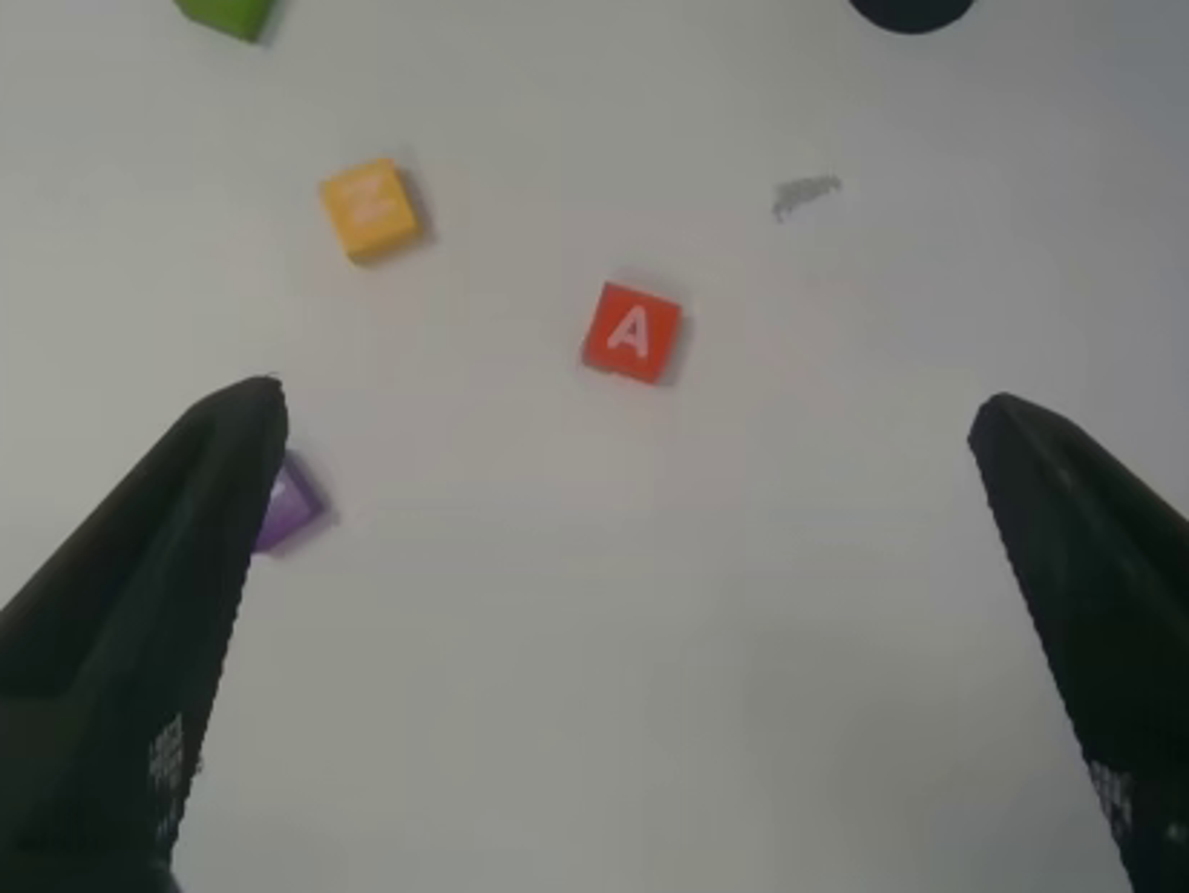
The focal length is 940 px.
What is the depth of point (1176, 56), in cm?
36.5
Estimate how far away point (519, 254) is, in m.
0.360
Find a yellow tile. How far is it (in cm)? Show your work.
Position in the image: (367, 191)
Opposite edges: (354, 171), (387, 251)
Size in the image = sqrt((387 - 354)^2 + (251 - 171)^2) = 87 px
Physical size ≈ 3.2 cm
Depth = focal length * physical size / size in the image = 940 * 3.2 / 87 = 34.6 cm
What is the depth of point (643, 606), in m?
0.352
